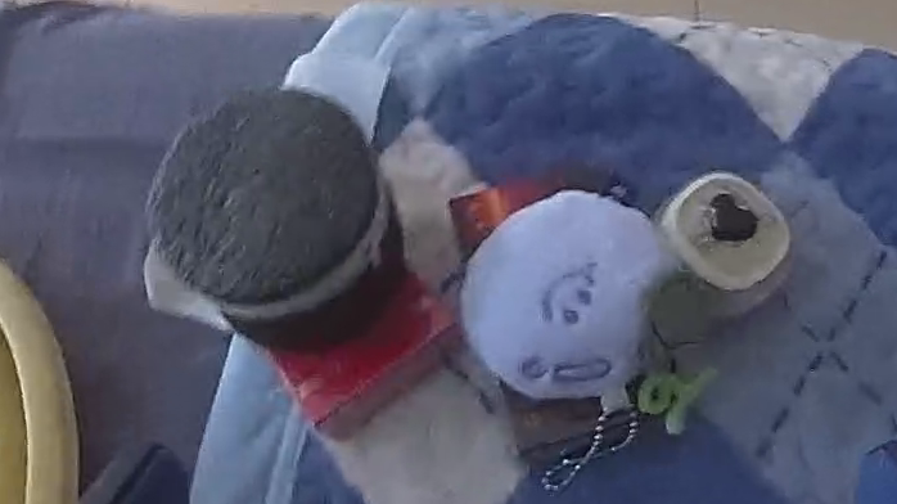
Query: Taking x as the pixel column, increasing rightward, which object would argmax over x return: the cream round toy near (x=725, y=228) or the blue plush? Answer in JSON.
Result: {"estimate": "the cream round toy"}
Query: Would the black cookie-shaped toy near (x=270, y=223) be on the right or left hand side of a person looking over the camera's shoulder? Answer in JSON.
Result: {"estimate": "left"}
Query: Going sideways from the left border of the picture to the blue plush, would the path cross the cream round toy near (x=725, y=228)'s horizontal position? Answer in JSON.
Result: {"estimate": "no"}
